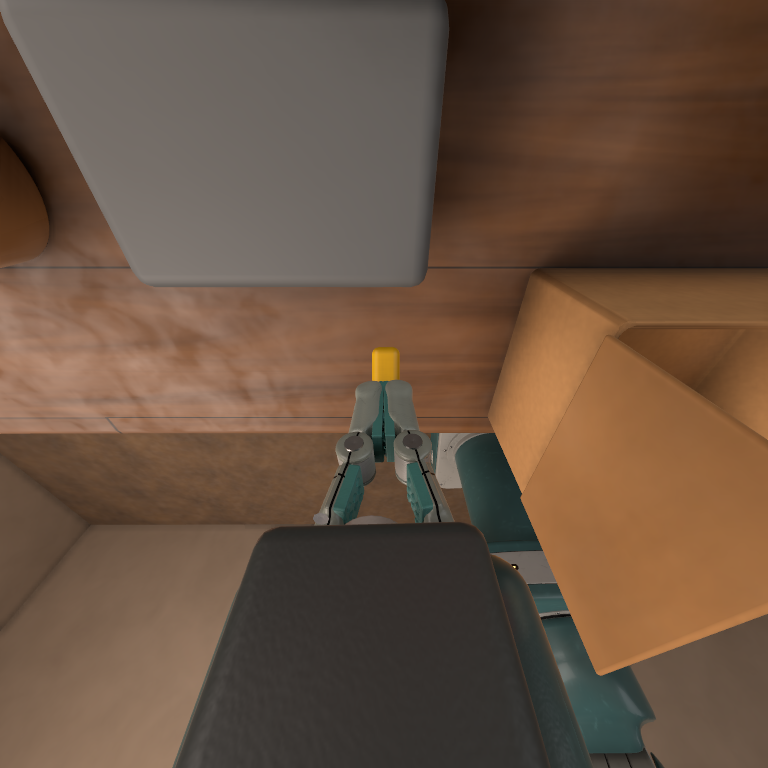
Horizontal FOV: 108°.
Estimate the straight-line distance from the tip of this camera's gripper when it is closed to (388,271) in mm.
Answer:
62

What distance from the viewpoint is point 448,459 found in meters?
0.769

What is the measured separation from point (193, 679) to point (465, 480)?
1749mm

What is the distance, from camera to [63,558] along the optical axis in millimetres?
1734

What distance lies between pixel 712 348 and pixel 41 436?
2.318 metres

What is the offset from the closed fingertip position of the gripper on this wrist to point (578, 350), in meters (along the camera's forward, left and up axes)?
(0.023, -0.101, 0.028)

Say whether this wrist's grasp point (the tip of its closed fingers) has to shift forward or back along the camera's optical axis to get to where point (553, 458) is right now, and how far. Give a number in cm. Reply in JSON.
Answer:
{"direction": "forward", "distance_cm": 3.7}

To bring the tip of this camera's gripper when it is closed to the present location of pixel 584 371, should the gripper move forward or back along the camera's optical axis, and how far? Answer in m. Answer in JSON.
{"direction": "forward", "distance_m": 0.019}

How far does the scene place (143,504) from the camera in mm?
1753

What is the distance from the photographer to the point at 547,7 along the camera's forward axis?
4.84 inches

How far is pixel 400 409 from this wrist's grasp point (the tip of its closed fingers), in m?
0.015

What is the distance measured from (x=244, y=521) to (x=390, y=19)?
7.528ft

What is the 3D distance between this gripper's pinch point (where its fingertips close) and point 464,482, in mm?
613

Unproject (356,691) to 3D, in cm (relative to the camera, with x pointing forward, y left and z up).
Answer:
(2.5, 0.3, -2.8)

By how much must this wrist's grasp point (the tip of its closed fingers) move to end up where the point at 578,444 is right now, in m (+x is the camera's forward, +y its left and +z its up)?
(0.017, -0.096, -0.019)

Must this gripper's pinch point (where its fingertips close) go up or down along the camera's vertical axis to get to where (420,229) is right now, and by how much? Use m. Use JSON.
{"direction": "up", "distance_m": 0.076}

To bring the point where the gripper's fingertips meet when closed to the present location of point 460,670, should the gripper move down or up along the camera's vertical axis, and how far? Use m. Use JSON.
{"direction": "down", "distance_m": 0.016}

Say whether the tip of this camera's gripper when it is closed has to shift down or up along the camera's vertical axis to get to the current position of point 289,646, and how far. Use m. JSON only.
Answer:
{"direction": "down", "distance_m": 0.016}

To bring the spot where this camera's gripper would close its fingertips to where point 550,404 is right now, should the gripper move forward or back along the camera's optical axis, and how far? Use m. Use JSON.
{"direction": "forward", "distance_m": 0.047}

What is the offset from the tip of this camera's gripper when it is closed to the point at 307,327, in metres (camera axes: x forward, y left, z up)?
(0.095, 0.060, 0.055)
